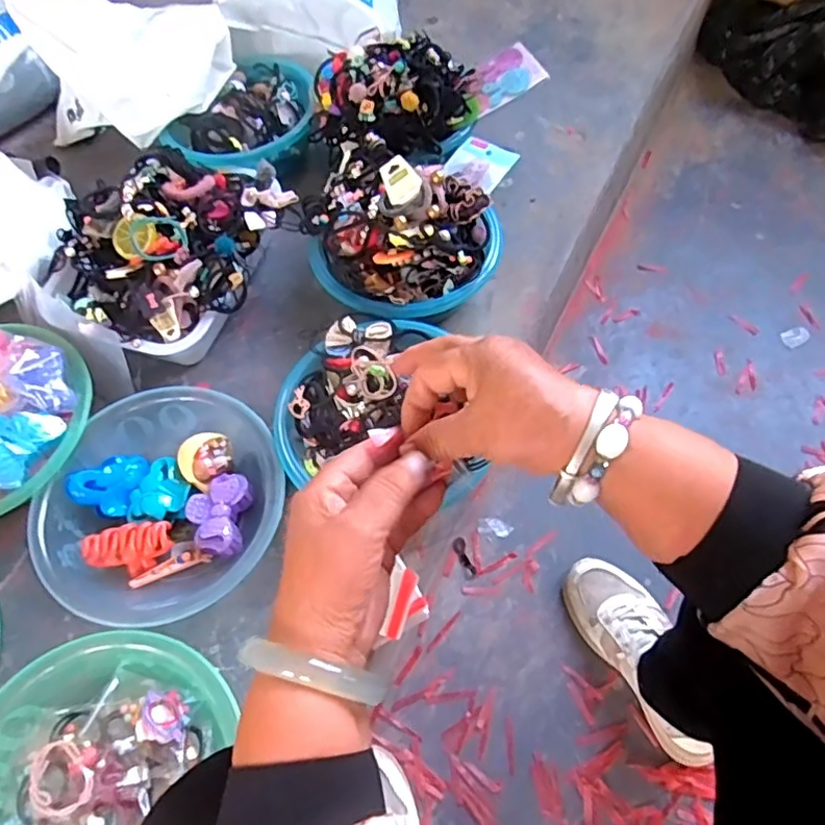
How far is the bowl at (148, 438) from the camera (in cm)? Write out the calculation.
Edges: (29, 506), (283, 506)
Actual size ≈ 25.7 cm
Size in pixels = 283 − 29 = 254 px
Focal length ≈ 630 px
Distance = focal length × actual size ÷ size in pixels = 630 × 25.7 ÷ 254 = 63.7 cm
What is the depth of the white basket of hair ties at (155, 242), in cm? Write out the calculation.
Edges: (265, 162), (161, 360)
Actual size ≈ 26.6 cm
Size in pixels = √((265 − 161)² + (360 − 162)²) = 224 px
Distance = focal length × actual size ÷ size in pixels = 630 × 26.6 ÷ 224 = 74.8 cm
